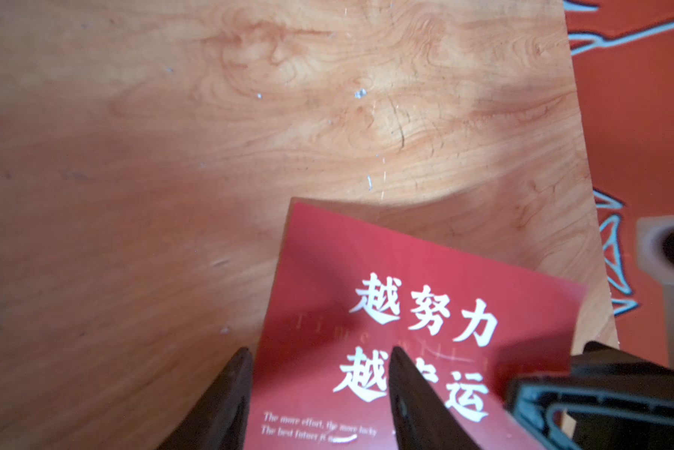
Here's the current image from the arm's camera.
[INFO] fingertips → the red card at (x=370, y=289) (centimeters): 4.1
